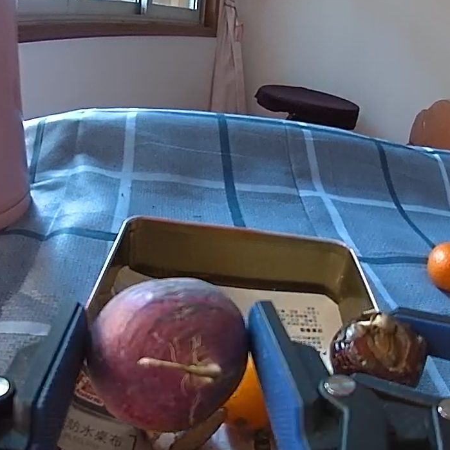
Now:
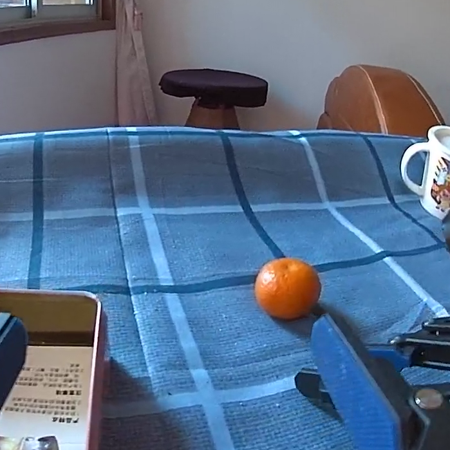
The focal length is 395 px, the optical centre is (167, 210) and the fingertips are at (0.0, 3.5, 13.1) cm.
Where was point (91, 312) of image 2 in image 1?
[335, 260]
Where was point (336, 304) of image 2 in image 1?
out of view
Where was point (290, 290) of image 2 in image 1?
out of view
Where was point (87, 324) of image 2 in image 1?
[326, 272]
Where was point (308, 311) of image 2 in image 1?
out of view
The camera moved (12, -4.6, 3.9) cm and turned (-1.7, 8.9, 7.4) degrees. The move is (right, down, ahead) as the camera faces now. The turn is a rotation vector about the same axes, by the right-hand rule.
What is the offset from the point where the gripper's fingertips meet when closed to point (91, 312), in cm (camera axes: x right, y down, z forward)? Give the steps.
In image 1: (335, 260)
Lens distortion: too large to triangulate
Estimated depth ≈ 22.1 cm
Right of the camera ≈ -4.4 cm
Down from the camera ≈ 5.9 cm
Offset = (right, down, depth) - fingertips = (-4.4, 5.9, 22.1) - (0.0, 3.5, 13.1) = (-4.4, 2.4, 9.0) cm
Is that point where the fingertips would close? no
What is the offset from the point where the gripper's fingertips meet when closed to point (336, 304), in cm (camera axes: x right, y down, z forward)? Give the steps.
In image 1: out of view, so can't triangulate
Estimated depth ≈ 28.1 cm
Right of the camera ≈ 13.2 cm
Down from the camera ≈ 7.3 cm
Offset = (right, down, depth) - fingertips = (13.2, 7.3, 28.1) - (0.0, 3.5, 13.1) = (13.2, 3.8, 15.0) cm
Is that point where the fingertips would close? no
